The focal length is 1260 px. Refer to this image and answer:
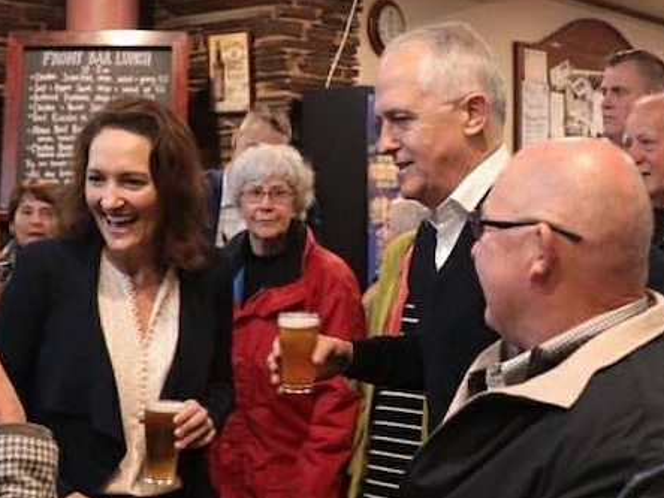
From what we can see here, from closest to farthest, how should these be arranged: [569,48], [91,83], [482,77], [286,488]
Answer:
[482,77]
[286,488]
[91,83]
[569,48]

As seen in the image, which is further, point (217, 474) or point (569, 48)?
point (569, 48)

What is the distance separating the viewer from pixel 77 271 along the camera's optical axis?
2.47m

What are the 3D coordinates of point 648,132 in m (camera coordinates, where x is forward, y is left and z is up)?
(3.27, -0.82, 0.30)

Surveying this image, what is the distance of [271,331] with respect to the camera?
344 cm

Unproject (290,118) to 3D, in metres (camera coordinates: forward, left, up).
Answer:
(6.23, 0.20, 0.64)

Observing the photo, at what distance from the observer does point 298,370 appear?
8.42 ft

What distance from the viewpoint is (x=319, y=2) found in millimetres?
6381

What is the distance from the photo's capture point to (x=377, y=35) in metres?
6.90

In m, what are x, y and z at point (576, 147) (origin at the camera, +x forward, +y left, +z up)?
(1.66, -0.32, 0.13)

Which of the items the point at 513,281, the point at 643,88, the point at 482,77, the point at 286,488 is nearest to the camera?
the point at 513,281

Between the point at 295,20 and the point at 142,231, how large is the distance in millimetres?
3929

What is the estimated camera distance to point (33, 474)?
1804 mm

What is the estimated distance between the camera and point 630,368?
1530 mm

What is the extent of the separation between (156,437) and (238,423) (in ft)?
3.91

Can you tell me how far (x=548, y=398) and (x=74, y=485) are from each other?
1174 millimetres

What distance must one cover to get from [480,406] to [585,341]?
6.4 inches

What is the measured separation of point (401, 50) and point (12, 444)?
1041mm

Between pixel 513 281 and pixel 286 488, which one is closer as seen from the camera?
pixel 513 281

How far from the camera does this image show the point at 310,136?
6.17 m

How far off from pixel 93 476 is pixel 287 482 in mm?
1077

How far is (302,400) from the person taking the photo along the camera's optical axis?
3.41 m
